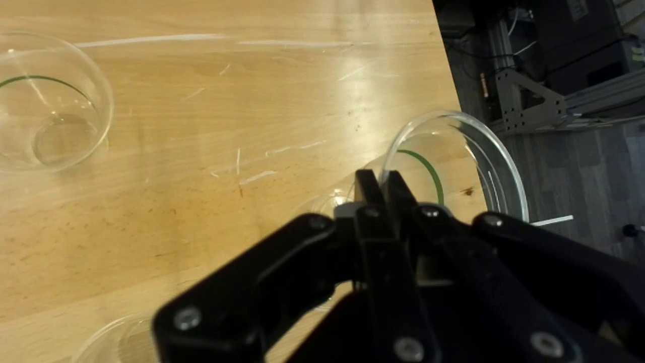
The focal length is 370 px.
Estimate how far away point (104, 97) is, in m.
0.348
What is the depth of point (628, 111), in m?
1.551
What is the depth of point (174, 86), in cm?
37.6
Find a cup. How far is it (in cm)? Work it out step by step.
Location: (57, 105)
Opposite edges: (56, 39), (56, 170)
Apparent size = 170 - 39 = 131 px
True size ~ 12.2 cm
Distance from the camera = focal length * true size / apparent size = 370 * 12.2 / 131 = 34.5 cm
